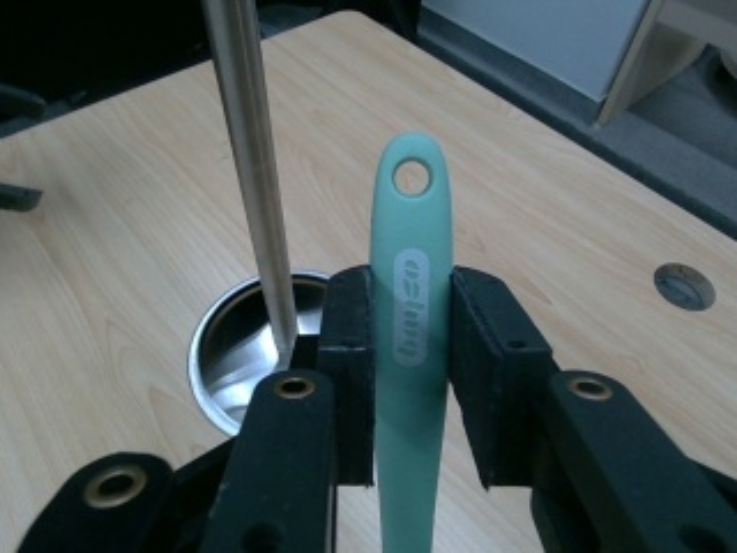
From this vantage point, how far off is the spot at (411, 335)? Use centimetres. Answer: Approx. 10.5 centimeters
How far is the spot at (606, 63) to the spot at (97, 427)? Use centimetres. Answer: Approx. 155.8 centimeters
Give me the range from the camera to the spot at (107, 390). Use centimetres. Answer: Approx. 35.1 centimeters
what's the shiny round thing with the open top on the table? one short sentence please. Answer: it looks like a metal bowl or cup.
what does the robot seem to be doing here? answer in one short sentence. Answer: it seems to be holding a utensil by its handle above a table.
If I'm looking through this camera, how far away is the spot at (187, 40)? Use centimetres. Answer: Approx. 156.6 centimeters
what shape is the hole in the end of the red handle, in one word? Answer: green
